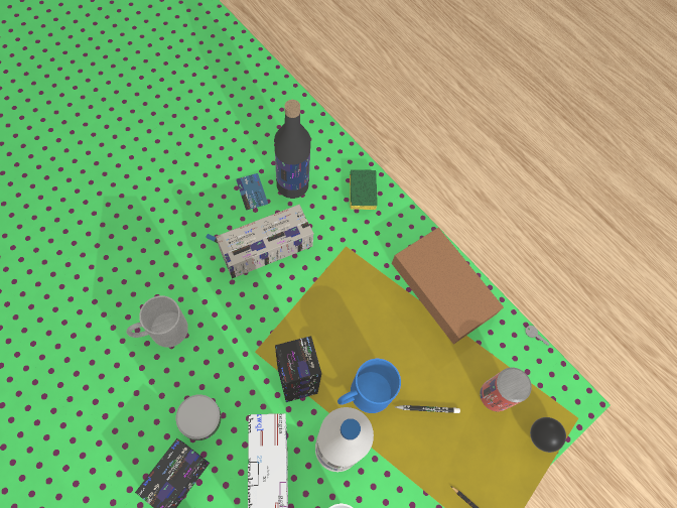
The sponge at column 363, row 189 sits 1.4 metres from the camera.
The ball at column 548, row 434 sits 1.2 metres from the camera.
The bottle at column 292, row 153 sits 1.2 metres from the camera.
